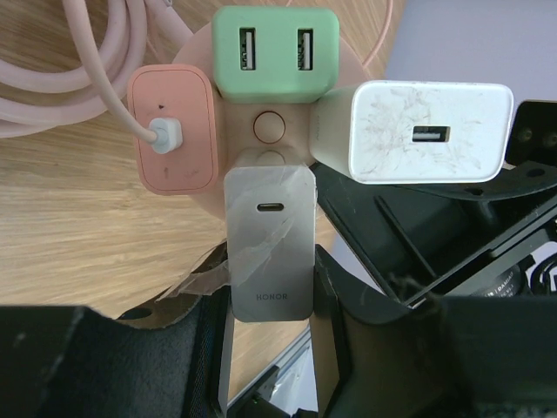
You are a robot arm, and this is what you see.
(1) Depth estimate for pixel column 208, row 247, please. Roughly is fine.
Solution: ~12 in
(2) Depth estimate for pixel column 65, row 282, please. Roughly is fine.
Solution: ~7 in
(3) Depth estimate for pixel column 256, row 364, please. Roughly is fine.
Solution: ~20 in
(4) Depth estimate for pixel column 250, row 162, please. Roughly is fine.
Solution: ~4 in
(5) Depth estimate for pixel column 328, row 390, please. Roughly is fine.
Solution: ~3 in
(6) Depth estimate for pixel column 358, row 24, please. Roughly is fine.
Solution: ~17 in
